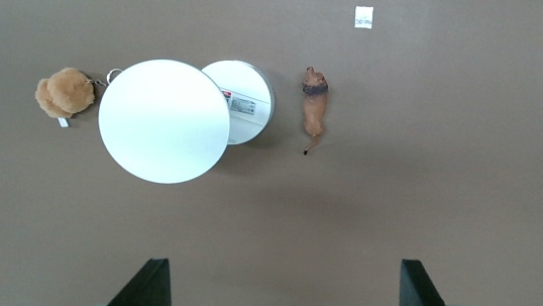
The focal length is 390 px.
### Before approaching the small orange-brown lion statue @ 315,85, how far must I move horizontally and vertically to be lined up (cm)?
2 cm right / 8 cm up.

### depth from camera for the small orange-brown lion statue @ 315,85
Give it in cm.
51 cm.

